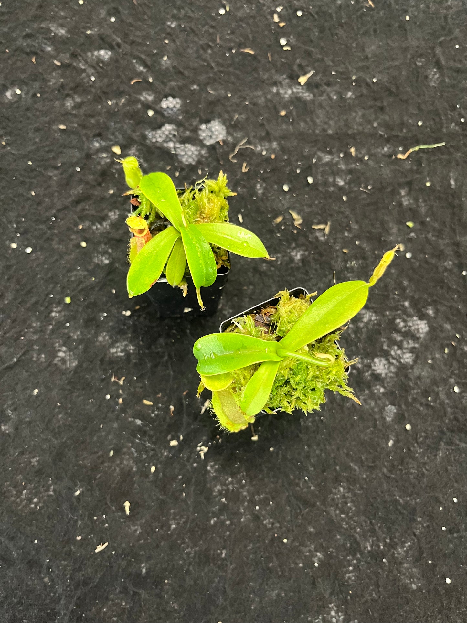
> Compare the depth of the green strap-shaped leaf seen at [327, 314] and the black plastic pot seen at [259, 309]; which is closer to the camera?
The green strap-shaped leaf is the nearer one.
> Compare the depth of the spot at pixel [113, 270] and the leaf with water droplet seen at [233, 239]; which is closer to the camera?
The leaf with water droplet seen at [233, 239] is the nearer one.
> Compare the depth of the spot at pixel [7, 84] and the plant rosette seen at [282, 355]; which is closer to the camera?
The plant rosette seen at [282, 355] is the nearer one.
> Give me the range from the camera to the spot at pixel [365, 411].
About 503 millimetres.
